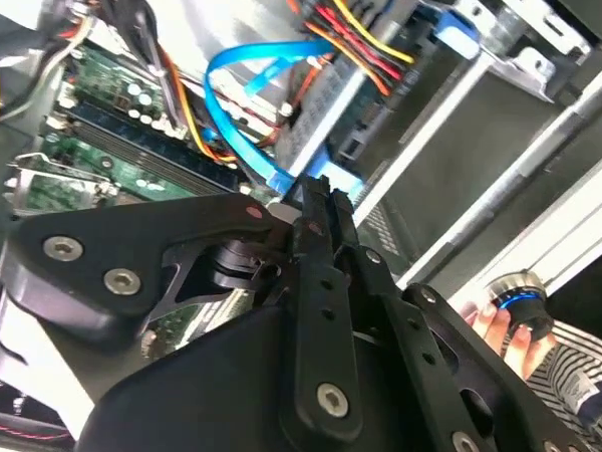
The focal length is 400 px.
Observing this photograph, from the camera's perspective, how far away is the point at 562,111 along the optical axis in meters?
0.17

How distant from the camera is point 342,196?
6.08 inches

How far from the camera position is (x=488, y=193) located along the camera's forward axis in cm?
18.5

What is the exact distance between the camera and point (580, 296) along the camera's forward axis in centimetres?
69.0

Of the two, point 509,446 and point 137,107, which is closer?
point 509,446

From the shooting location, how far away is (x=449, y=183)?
0.814 feet

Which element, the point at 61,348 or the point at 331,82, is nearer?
the point at 61,348

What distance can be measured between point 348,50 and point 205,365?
135 mm

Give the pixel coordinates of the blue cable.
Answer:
(236, 55)

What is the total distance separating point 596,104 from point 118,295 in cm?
18.7

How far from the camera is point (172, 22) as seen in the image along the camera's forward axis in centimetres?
28.5

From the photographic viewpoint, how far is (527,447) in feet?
0.26

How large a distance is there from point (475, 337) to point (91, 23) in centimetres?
30.2

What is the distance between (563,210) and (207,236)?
16.66 inches

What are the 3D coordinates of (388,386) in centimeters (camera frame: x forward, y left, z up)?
(8.1, -1.8, -3.3)

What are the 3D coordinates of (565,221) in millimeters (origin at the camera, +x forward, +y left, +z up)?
(412, -272, 5)

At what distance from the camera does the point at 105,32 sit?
0.898ft

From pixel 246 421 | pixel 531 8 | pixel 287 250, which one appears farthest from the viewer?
pixel 531 8
